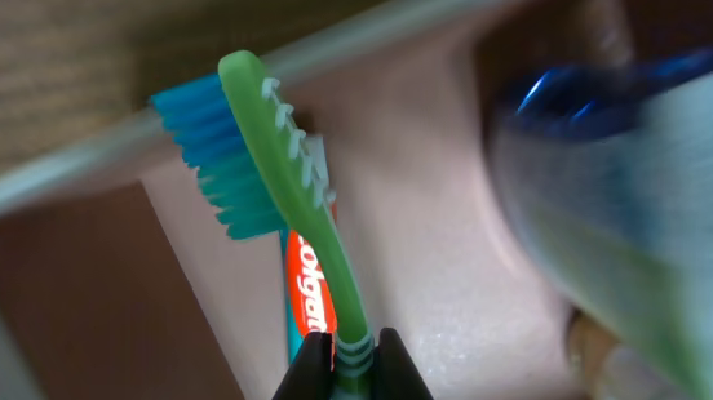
What's the spatial distance between the spot at x=323, y=97 and the spot at x=708, y=76? [cm] Roughly is fine. Reply in plain English.
Around 11 centimetres.
The spot at x=286, y=319 is how far from the camera? [cm] Roughly is fine. Reply in plain English.
Somewhere near 17 centimetres.
How far back from the lens is the spot at x=47, y=346? [cm] Roughly is fine. Reply in plain English.
It's 10 centimetres away.
How far is the spot at x=566, y=269 from me, looking through this camera? [cm] Roughly is fine. Reply in plain English.
I'd say 12 centimetres.
Is the spot at x=29, y=80 in excess of 40 centimetres from the lens?
no
Is the distance from the camera to the spot at x=323, y=97 smaller than the distance from the camera to the spot at x=708, y=76?
no
